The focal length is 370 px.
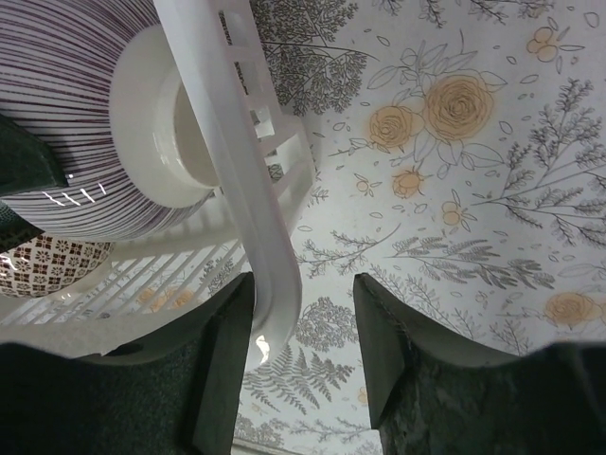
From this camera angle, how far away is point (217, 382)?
8.6cm

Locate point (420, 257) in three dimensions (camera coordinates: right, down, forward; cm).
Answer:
(8.5, 1.8, 27.3)

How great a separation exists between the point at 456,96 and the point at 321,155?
0.309ft

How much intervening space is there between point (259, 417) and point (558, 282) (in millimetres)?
317

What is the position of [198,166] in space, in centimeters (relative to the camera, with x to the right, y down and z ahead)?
(-4.1, -2.5, 13.9)

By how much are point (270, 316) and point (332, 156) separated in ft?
0.505

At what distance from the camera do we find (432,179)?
24.8cm

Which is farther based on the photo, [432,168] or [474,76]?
[432,168]

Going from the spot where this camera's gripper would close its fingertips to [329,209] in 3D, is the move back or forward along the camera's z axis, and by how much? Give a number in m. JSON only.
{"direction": "forward", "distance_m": 0.128}

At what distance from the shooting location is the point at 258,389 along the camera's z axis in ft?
1.258

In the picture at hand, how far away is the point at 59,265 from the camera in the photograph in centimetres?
24.5

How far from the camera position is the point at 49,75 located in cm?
11.2

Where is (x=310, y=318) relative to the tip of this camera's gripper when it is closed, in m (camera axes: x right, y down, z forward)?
(0.004, 0.058, 0.177)

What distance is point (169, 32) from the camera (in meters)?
0.108

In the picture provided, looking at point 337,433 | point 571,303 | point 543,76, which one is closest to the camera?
point 543,76

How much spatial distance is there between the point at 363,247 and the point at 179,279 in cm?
17.5

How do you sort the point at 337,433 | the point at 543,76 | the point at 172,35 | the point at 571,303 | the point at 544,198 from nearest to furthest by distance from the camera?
the point at 172,35 < the point at 543,76 < the point at 544,198 < the point at 571,303 < the point at 337,433

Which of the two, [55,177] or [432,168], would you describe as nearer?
[55,177]

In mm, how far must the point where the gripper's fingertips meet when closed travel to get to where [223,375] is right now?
62

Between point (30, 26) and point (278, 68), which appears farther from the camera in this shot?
point (278, 68)

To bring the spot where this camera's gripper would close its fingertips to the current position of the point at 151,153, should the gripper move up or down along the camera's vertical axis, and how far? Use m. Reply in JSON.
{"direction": "up", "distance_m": 0.047}

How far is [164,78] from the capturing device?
0.127 m

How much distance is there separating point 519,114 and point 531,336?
0.163 meters

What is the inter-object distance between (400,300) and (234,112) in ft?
0.259

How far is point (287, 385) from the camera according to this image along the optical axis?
1.212ft

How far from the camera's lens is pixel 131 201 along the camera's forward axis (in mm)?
137

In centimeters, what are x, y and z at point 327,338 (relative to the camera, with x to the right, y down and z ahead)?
(1.9, 9.5, 33.1)
